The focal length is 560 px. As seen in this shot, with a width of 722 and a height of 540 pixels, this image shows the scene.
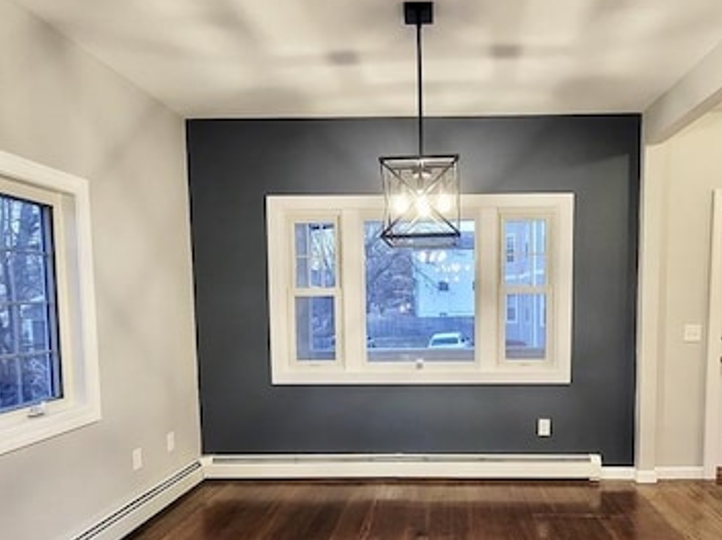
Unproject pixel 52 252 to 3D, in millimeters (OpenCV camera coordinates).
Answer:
(-1570, -59, 3153)

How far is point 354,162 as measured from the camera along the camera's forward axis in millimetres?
4456

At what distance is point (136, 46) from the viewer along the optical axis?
3.34 meters

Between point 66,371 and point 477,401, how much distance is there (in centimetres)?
272

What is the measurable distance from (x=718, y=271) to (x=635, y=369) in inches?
37.3

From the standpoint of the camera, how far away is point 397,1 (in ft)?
8.95

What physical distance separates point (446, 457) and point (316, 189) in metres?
2.30

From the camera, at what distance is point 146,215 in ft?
13.0

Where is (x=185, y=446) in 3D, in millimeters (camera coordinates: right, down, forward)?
(-1303, 1353, 4256)

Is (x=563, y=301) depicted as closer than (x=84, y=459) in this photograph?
No

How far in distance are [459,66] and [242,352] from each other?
261 centimetres

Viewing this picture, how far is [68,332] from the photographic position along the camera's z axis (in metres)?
3.19

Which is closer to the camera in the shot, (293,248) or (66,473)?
(66,473)

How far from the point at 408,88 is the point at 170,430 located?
286cm

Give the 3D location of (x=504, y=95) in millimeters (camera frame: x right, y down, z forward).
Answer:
(983, -1146, 3875)

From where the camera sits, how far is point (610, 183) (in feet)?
13.6

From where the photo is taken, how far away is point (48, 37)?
3129mm

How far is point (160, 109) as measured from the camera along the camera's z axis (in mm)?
4245

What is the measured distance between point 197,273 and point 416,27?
2.55 m

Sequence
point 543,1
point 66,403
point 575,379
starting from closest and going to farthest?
point 543,1, point 66,403, point 575,379

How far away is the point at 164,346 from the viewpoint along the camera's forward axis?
406 centimetres

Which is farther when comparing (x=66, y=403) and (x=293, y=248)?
(x=293, y=248)

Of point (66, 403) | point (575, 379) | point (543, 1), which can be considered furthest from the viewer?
point (575, 379)
